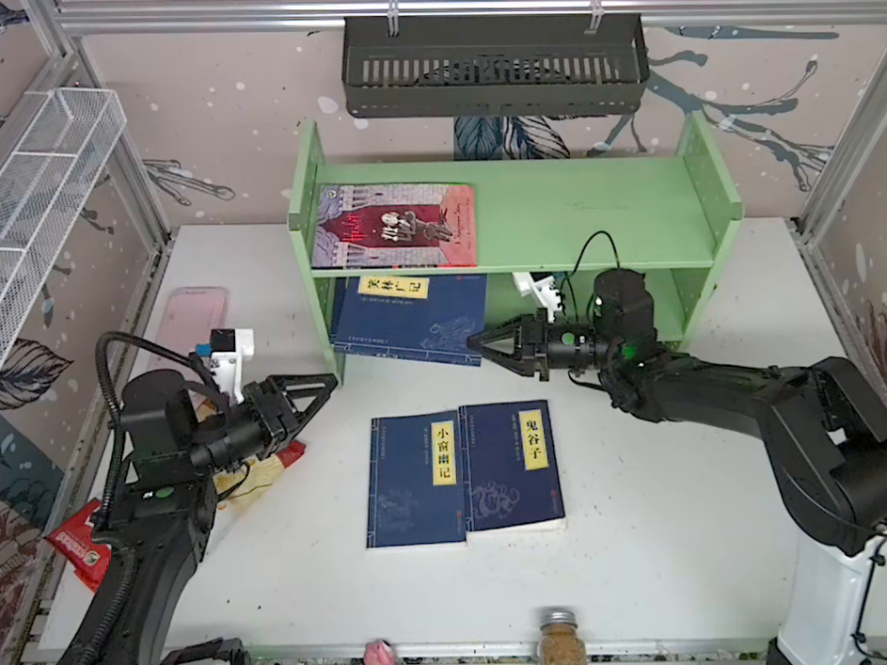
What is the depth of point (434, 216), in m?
0.851
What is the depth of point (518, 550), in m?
0.867
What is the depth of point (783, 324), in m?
1.102
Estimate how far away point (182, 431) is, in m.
0.656
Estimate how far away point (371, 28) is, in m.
0.929
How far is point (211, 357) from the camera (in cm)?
74.6
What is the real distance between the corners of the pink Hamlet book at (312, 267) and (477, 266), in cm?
19.4
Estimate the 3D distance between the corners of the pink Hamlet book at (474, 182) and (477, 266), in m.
0.127
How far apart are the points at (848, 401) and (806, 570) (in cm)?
16.3
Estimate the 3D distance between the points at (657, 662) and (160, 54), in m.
1.054
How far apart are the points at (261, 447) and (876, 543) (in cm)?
56.9
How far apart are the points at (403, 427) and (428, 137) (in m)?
0.480
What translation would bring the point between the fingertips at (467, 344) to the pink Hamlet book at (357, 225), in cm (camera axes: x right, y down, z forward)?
-13.6, -14.9, -2.1
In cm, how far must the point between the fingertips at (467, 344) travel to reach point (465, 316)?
3.9
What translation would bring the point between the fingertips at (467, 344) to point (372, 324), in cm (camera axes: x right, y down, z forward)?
-12.2, -2.5, 1.9
